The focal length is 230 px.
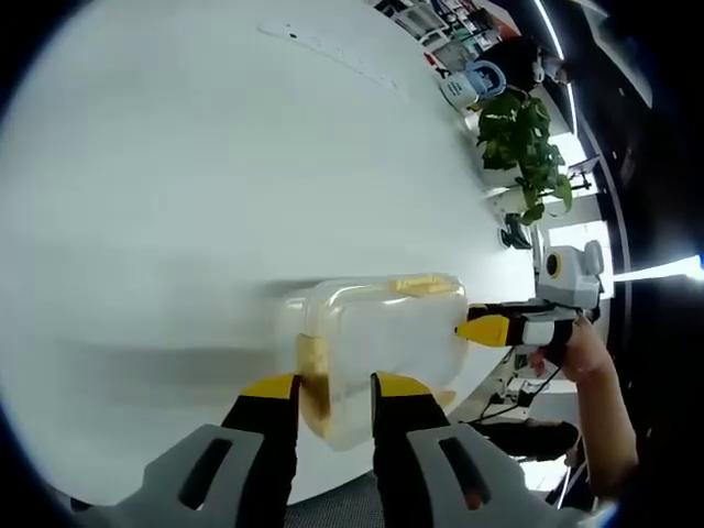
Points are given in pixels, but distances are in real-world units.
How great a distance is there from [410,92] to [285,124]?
320mm

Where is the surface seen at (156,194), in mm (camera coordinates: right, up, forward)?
(-141, 54, 122)

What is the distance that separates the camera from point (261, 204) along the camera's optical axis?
0.574 feet

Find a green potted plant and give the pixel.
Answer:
(526,143)

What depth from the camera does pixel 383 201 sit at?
0.260 metres

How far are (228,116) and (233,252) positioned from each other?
12.6 cm

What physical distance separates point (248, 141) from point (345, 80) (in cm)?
18.9

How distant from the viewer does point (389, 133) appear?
0.939 ft

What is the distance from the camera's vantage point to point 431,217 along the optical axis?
0.320 meters

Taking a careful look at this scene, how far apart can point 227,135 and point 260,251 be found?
0.107m

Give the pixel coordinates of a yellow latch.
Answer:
[314, 386]

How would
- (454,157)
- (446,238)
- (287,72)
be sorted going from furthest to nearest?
(454,157) → (446,238) → (287,72)

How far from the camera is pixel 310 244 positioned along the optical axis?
200 millimetres

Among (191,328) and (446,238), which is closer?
(191,328)

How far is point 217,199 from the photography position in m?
0.153

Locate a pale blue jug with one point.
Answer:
[475,84]

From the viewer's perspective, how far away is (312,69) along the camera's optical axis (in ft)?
0.708

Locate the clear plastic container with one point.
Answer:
(380, 340)

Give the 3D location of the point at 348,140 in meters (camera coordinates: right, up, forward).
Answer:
(0.000, 0.144, 0.237)

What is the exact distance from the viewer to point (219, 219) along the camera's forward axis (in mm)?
154

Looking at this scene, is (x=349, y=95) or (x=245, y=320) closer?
(x=245, y=320)
